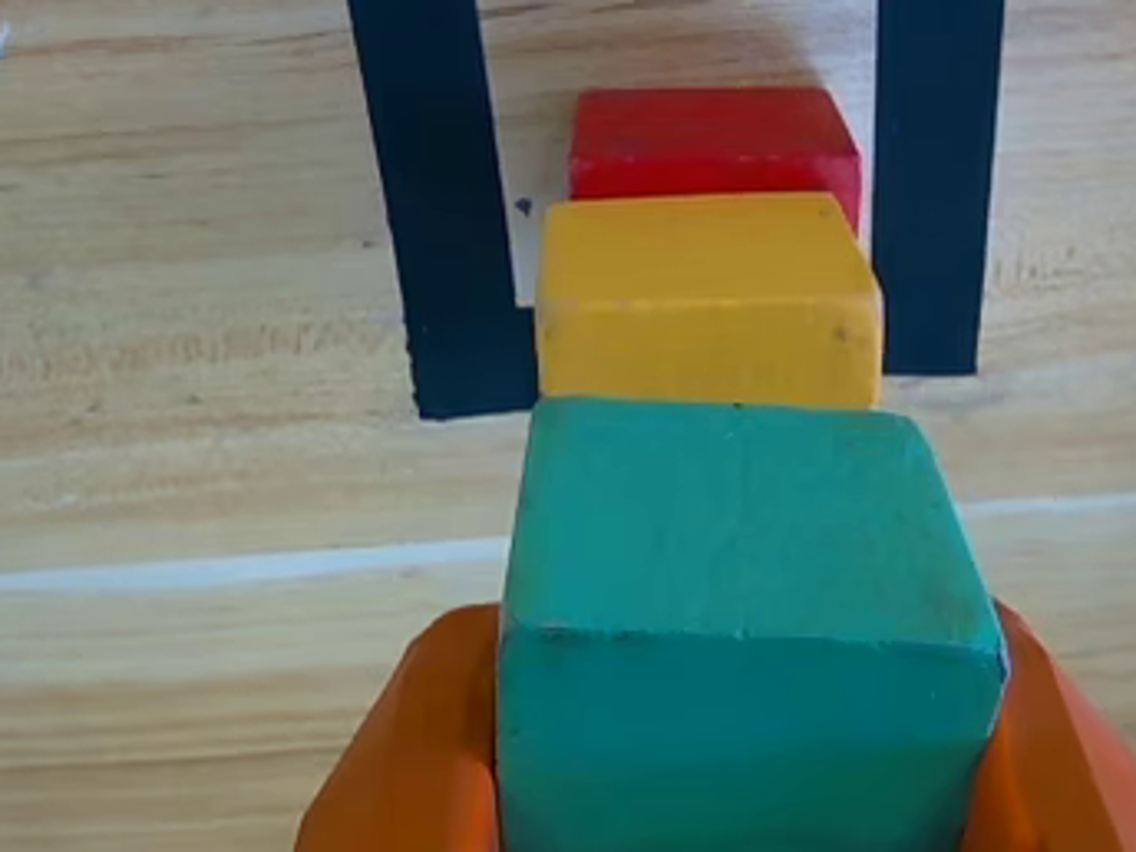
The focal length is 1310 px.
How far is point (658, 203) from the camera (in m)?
0.172
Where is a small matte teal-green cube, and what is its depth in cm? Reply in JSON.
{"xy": [751, 652], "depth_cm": 10.5}
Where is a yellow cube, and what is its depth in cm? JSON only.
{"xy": [731, 295], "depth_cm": 14.6}
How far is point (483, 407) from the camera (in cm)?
23.9
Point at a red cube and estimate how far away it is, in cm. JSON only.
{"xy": [642, 140], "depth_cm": 18.3}
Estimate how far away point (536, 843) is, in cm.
11.6
